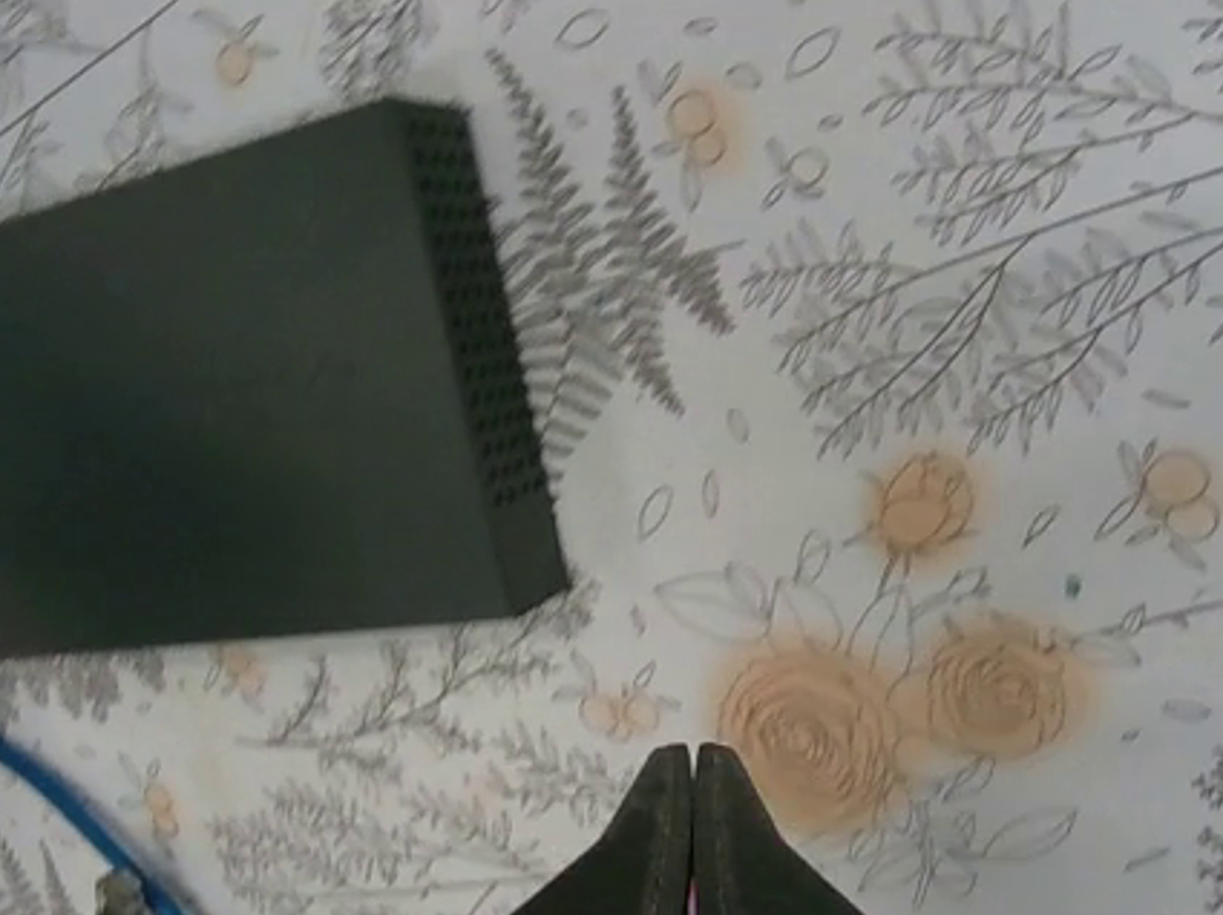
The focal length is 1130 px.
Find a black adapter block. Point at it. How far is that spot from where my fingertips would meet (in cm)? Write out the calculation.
Where the fingertips would meet: at (695, 774), depth ≈ 14.9 cm
Black adapter block: at (217, 392), depth ≈ 23.4 cm
Forward = object depth - fingertip depth = 23.4 - 14.9 = 8.5 cm
Right of the fingertips ≈ -10.0 cm
Down from the fingertips ≈ -6.8 cm
Straight-line distance = sqrt(forward^2 + right^2 + down^2) = sqrt(8.5^2 + (-10.0)^2 + (-6.8)^2) = 14.8 cm
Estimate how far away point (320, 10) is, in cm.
22.7
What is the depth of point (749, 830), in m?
0.113
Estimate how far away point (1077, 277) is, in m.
0.192
